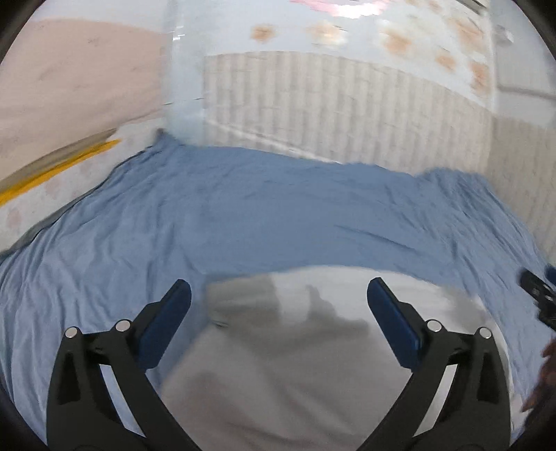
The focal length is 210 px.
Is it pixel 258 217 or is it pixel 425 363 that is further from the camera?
pixel 258 217

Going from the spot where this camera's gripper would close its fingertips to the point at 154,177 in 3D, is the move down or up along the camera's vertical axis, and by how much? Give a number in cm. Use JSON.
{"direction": "up", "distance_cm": 21.7}

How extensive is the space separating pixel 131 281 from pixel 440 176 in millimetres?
1348

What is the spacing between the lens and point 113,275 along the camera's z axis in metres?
0.334

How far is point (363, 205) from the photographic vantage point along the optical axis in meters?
0.711

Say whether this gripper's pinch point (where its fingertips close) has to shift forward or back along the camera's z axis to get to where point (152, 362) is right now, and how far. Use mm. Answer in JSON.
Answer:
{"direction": "back", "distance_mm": 68}

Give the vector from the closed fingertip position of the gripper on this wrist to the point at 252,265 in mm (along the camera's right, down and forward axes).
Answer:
(-51, 45, 283)

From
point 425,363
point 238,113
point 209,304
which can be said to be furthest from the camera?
point 238,113

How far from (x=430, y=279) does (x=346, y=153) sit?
0.872 m

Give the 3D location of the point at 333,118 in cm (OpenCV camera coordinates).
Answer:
(28.8, -55.9, 100.9)

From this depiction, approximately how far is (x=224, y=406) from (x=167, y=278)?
252mm

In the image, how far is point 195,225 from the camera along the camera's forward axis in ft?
1.668

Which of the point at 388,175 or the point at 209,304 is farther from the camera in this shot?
the point at 388,175

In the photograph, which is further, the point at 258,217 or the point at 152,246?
the point at 258,217

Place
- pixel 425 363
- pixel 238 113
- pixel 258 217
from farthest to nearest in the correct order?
pixel 238 113 > pixel 258 217 > pixel 425 363

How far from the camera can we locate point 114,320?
25.8 centimetres

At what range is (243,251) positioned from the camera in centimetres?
45.0

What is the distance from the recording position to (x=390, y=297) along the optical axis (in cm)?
8.9

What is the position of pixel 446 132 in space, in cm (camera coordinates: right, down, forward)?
(95.4, -52.4, 86.6)

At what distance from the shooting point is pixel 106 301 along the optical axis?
11.11 inches

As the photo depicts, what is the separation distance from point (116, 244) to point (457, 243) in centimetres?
99.3

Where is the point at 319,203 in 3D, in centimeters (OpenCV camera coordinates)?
(13.1, -6.9, 68.7)

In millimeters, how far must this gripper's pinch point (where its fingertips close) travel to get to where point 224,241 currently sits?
360

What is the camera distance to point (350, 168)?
1.022 m

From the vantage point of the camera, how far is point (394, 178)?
0.967 meters

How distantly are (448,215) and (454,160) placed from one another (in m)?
0.566

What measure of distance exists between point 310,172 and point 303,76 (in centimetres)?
52.6
